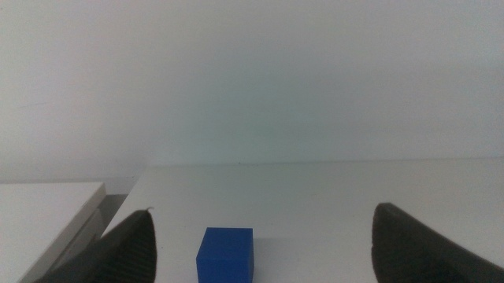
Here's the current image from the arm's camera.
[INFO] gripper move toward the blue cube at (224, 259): left: 29 millimeters, down: 148 millimeters, forward: 169 millimeters
